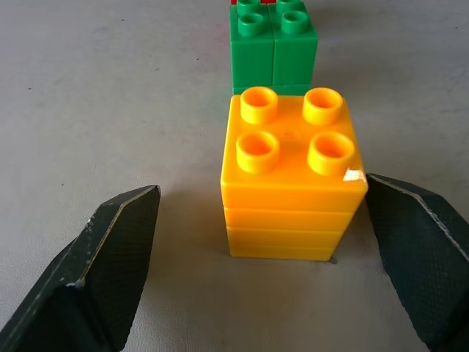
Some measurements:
the yellow cube located at (293, 174) est. width = 3.3 cm
the green cube located at (274, 43) vs the yellow cube located at (293, 174) farther = the green cube
the yellow cube located at (293, 174) measured length = 4.9 cm
